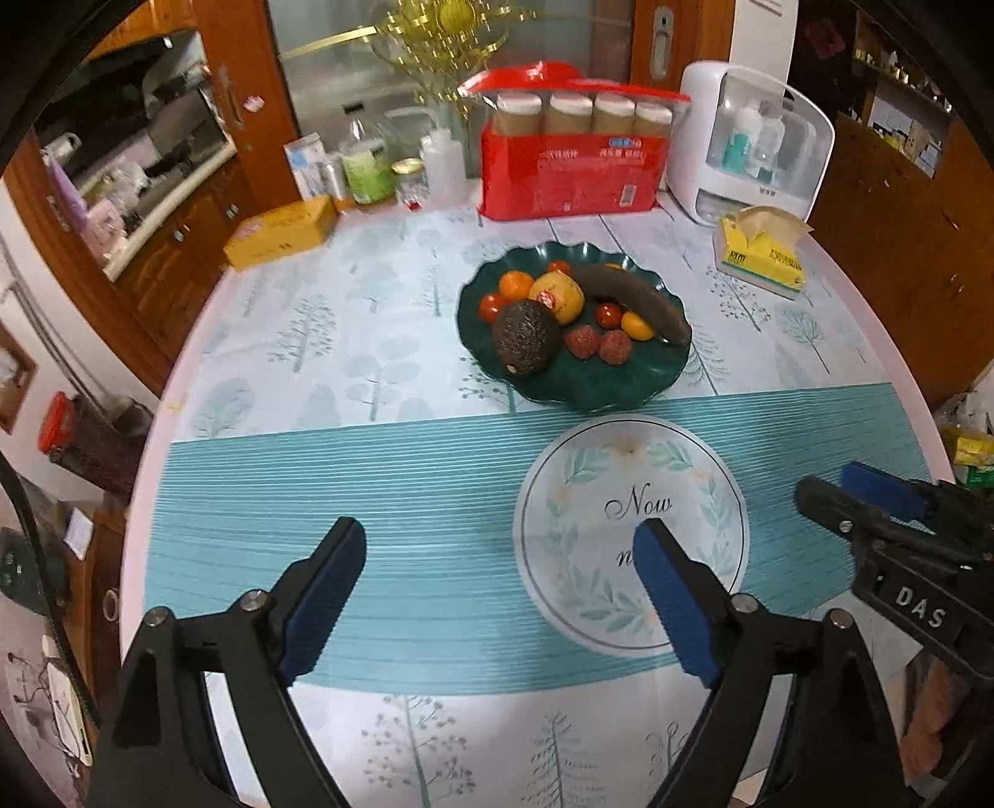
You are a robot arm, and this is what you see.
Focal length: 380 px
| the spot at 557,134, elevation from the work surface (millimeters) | 142 |
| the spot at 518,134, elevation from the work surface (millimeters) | 147 |
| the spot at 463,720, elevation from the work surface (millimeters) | 0 |
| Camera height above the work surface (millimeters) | 288 |
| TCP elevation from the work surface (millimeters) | 158 |
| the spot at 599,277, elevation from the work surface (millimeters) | 55 |
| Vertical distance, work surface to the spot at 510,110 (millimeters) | 179 |
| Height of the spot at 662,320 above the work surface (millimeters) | 54 |
